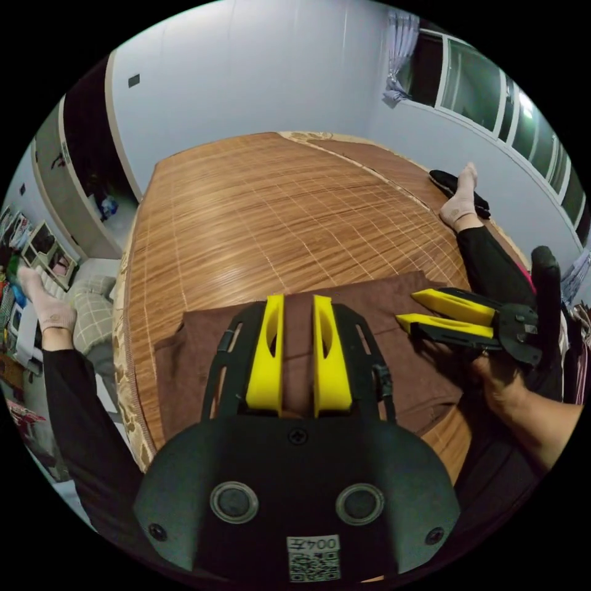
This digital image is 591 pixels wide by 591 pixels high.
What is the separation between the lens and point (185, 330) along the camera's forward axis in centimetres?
20.0

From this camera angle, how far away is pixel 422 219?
1.369 feet

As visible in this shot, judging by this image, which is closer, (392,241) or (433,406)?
(433,406)

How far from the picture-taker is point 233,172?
492 millimetres

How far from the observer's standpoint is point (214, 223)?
0.336m

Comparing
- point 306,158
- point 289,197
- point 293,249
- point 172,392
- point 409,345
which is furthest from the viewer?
point 306,158

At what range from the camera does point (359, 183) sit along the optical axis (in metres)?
0.487

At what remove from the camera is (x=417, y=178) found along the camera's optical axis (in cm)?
65.4

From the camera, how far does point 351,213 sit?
38.5 centimetres

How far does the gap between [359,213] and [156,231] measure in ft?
1.652

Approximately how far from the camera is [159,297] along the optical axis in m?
0.236

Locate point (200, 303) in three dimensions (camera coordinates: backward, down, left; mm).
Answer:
(-240, 3, 146)

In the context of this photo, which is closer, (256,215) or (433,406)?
(433,406)

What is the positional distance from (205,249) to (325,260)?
225 millimetres

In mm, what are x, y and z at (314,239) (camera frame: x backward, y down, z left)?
(-325, -119, -34)

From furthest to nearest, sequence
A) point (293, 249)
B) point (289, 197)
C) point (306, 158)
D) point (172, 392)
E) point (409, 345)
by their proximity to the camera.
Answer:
point (306, 158)
point (289, 197)
point (293, 249)
point (409, 345)
point (172, 392)

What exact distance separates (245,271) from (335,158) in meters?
0.738

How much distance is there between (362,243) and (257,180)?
383 millimetres

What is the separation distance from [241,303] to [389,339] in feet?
0.706

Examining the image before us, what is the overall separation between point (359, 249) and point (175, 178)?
29.58 inches

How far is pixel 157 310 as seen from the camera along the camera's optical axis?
224mm

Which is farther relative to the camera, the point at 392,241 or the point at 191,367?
the point at 392,241

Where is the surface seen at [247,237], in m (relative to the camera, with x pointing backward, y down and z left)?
(-0.317, -0.122, 0.097)
